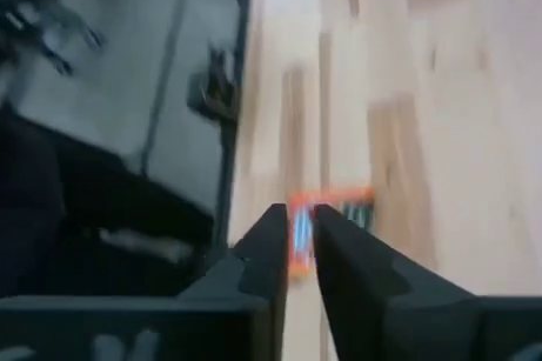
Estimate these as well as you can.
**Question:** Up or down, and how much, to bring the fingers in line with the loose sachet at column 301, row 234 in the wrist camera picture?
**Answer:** Move 110 mm down.

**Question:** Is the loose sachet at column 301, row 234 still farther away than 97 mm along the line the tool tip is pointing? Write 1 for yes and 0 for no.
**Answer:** 1

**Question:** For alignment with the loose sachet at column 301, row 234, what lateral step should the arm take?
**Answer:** Maybe 19 mm right.

